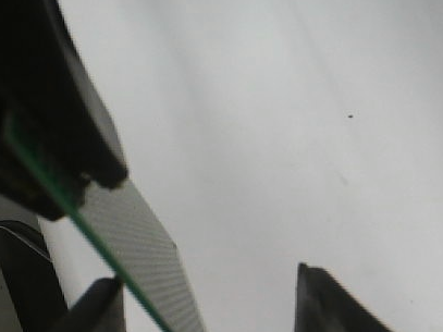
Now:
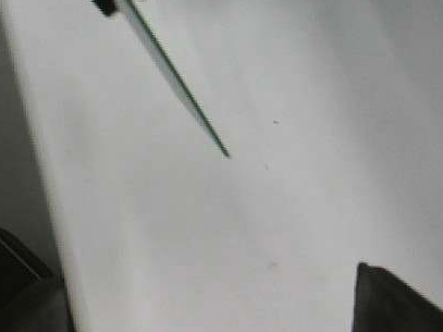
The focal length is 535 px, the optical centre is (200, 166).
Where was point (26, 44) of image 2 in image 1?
hidden
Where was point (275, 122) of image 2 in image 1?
[354, 116]
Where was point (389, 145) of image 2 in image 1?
out of view
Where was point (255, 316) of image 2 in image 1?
out of view
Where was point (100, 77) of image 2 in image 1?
[109, 80]
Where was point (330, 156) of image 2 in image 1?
[434, 156]
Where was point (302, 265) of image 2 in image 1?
[415, 316]
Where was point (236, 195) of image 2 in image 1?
[313, 226]
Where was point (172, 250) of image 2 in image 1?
[235, 316]
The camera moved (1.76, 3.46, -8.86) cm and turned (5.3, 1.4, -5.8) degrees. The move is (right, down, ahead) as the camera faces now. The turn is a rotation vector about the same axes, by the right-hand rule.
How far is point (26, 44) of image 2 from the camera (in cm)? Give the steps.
Same point in image 1: hidden, so can't triangulate
Depth by eye ~ 33.9 cm
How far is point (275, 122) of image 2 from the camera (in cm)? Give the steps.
Same point in image 1: (354, 116)
Lens distortion: small
Without the rotation = (354, 116) rotated by (-5.3, -1.4, 5.8) degrees = (341, 181)
Parallax in x = 341 - 275 = 66 px
Pixels from centre = 341 - 200 = 141 px
Depth = (focal length * move right - pixels from centre * move ahead) / parallax = (535 * 1.76 - 141 * (-8.86)) / 66 = (941.6 - (-1249.26)) / 66 = 2190.86 / 66 = 33.2 cm
